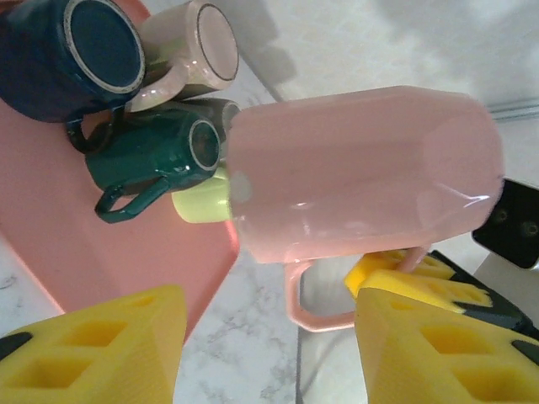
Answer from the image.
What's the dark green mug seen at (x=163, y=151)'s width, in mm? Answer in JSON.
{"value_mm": 74}
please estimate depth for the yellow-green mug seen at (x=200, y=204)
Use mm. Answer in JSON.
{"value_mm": 406}
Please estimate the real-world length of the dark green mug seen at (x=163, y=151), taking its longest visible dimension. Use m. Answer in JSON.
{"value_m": 0.127}
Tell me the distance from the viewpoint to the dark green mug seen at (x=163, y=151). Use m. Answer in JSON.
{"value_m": 0.283}
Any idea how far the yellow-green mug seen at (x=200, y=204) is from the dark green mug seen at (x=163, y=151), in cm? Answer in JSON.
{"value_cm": 13.2}
